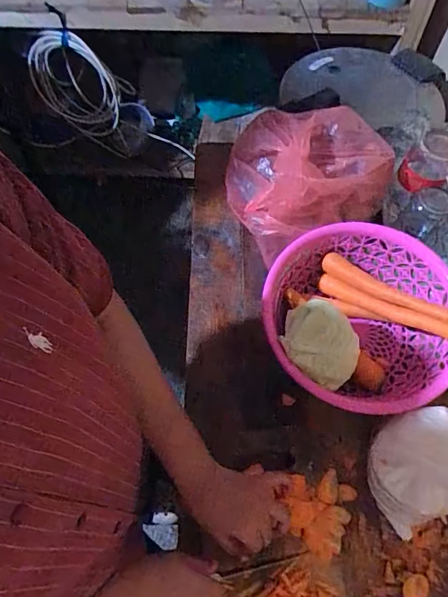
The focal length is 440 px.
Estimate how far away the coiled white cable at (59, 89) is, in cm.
138.8
